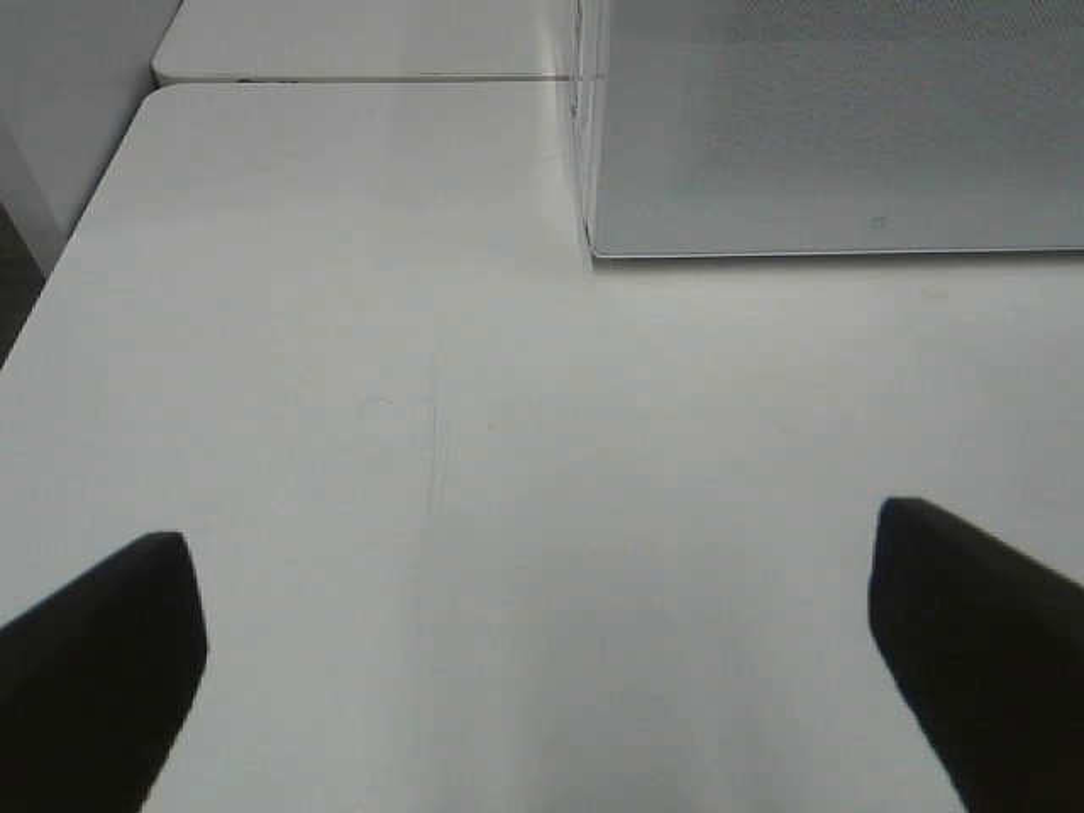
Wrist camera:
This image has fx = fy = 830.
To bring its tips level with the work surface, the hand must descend 9.7 in.
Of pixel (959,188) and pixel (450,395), pixel (450,395) is lower.
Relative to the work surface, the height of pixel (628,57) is 6.1 in.
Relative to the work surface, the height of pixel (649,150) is 4.1 in.
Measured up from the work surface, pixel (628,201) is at 2.6 in.
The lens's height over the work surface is 14.1 in.
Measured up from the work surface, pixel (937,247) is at 0.8 in.
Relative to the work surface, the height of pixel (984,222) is 1.6 in.
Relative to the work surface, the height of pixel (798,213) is 2.0 in.
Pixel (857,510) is 0.0 in above the work surface.
